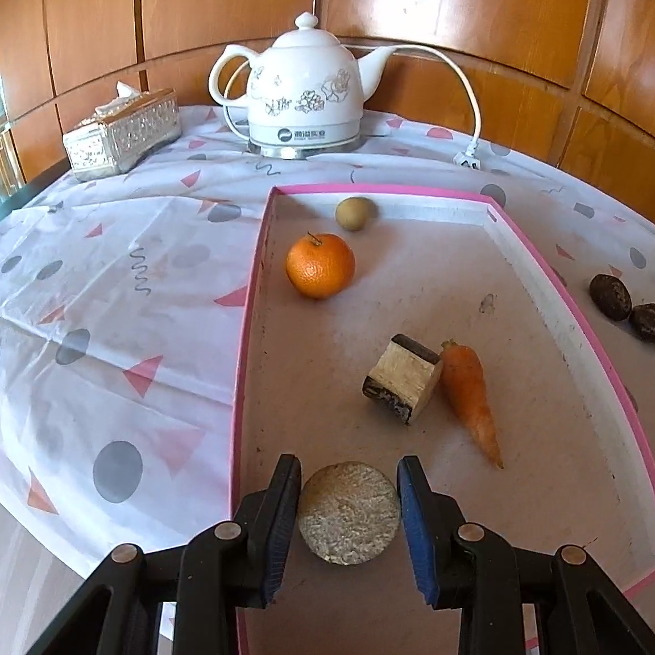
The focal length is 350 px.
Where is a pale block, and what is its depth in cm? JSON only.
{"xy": [401, 384], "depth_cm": 14.1}
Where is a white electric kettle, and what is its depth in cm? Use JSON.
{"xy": [305, 91], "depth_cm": 29.6}
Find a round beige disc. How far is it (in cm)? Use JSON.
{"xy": [348, 514], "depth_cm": 10.9}
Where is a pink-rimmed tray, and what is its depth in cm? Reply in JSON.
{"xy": [378, 189], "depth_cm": 25.8}
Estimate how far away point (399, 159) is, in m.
0.324
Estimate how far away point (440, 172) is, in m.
0.305
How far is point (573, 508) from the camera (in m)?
0.136
